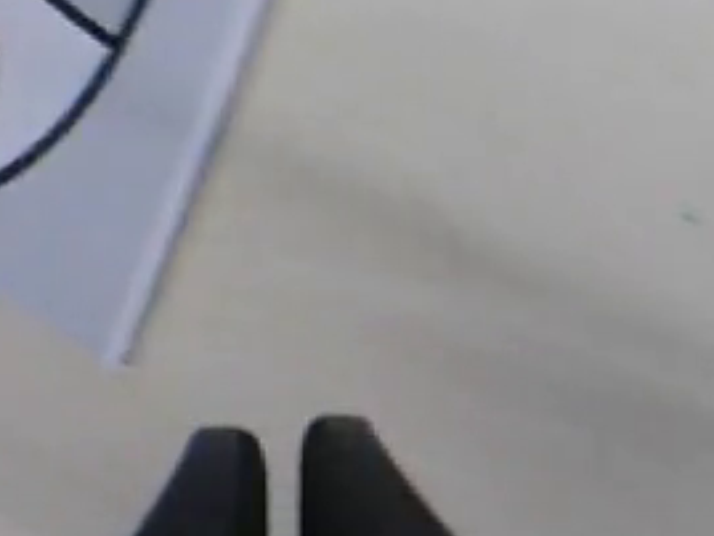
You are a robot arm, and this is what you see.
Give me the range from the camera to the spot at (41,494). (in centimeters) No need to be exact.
23 cm
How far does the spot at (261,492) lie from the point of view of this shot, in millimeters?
103 mm
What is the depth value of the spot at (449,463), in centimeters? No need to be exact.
22 cm
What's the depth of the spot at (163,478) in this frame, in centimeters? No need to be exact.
23 cm
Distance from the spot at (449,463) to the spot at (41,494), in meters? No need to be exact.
0.07 m
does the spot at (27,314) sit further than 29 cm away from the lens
no
